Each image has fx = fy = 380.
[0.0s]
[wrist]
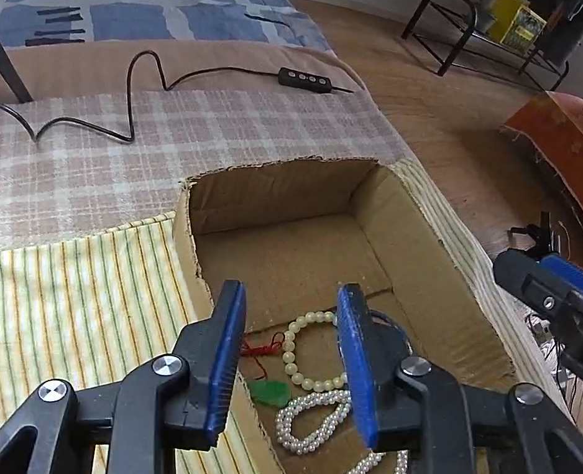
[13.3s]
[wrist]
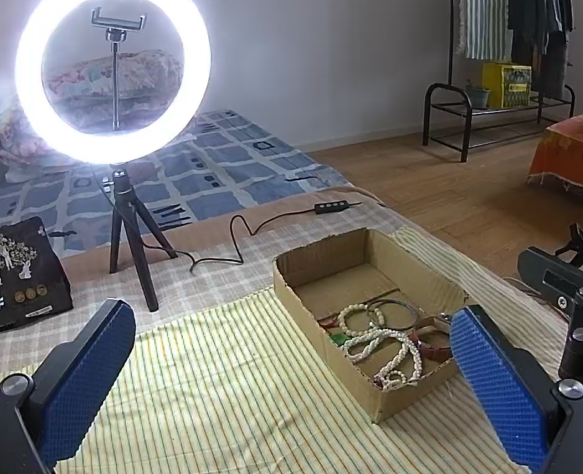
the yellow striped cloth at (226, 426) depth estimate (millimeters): 362
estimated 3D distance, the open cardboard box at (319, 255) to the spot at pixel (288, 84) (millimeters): 1473
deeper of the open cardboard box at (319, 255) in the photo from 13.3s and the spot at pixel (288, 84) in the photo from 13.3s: spot at pixel (288, 84) in the photo from 13.3s
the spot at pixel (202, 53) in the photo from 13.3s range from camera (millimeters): 437
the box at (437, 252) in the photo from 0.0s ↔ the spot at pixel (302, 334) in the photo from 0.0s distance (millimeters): 115
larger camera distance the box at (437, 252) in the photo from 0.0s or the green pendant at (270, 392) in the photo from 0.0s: box
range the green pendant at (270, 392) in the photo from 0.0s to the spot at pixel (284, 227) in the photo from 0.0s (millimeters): 127
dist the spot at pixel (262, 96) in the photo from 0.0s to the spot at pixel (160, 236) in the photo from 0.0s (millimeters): 211
